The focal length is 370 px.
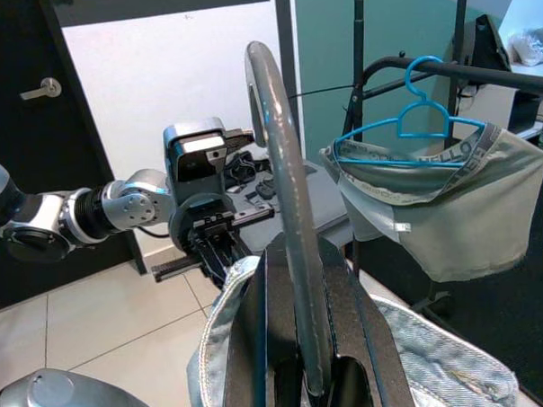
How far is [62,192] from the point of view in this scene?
0.42 meters

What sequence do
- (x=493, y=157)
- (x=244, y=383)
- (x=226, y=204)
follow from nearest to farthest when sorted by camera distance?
(x=244, y=383) → (x=226, y=204) → (x=493, y=157)

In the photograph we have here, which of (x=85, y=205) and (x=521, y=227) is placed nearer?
(x=85, y=205)

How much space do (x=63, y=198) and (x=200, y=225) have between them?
0.669 feet

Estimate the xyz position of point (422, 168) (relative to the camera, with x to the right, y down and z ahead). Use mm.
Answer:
(236, -55, 572)

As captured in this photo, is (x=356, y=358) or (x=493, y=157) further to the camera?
(x=493, y=157)

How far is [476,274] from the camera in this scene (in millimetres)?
592

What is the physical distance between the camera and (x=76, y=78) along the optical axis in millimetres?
1189

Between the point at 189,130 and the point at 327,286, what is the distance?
234 millimetres

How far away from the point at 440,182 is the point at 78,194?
51.1 centimetres

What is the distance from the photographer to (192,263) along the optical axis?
31.8 centimetres

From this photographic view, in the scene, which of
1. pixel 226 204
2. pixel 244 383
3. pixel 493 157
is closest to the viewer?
pixel 244 383

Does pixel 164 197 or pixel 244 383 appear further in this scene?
pixel 164 197

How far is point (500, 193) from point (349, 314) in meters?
0.57

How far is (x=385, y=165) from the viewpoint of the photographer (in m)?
0.60

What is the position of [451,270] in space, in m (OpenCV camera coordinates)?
(0.299, 0.112, 0.609)

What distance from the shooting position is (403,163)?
0.58m

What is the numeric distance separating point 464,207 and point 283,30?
1108 mm

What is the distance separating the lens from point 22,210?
0.38 meters

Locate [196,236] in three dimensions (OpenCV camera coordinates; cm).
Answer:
(-6.4, 2.8, 31.1)

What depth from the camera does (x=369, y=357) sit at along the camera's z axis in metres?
0.07

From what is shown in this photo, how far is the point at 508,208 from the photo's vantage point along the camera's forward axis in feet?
1.79
